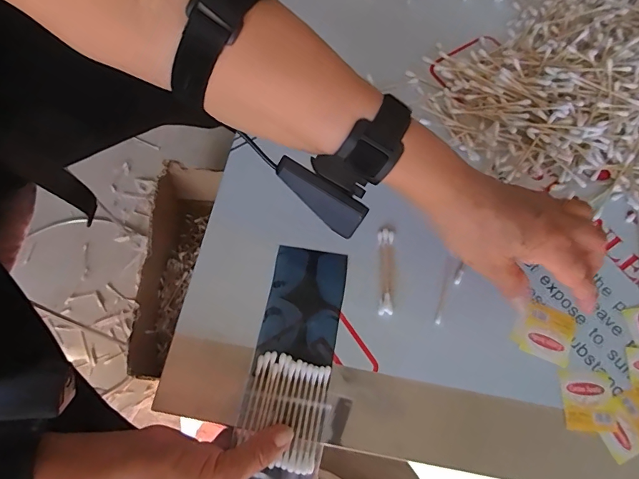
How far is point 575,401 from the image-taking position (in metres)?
0.330

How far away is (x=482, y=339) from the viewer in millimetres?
345

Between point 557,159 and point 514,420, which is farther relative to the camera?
point 557,159

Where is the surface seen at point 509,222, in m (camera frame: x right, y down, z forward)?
(0.123, -0.011, 0.278)

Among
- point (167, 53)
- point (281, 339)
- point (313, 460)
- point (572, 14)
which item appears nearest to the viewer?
point (167, 53)

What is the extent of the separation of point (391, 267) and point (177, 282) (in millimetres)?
472

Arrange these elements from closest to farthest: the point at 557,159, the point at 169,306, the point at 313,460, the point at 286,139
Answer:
the point at 286,139 < the point at 313,460 < the point at 557,159 < the point at 169,306

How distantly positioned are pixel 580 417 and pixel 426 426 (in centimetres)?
12.0

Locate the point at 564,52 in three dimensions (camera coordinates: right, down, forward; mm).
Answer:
(244, -186, 426)

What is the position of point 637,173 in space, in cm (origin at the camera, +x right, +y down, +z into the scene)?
(29.4, -6.1, 39.6)

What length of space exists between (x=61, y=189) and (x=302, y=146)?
0.255 metres

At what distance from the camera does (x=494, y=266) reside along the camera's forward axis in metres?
0.293

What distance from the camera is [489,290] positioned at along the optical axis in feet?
1.176

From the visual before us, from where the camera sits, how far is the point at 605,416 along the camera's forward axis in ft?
1.074

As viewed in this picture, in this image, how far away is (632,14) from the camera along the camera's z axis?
1.533ft

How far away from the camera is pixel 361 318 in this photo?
0.348 meters

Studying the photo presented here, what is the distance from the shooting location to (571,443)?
31.9cm

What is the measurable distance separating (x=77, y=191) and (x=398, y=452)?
1.202 feet

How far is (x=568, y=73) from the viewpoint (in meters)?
0.409

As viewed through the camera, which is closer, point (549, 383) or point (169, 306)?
point (549, 383)

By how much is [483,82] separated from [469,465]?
33.8cm

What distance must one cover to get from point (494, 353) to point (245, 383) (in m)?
0.197

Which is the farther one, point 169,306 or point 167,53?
point 169,306
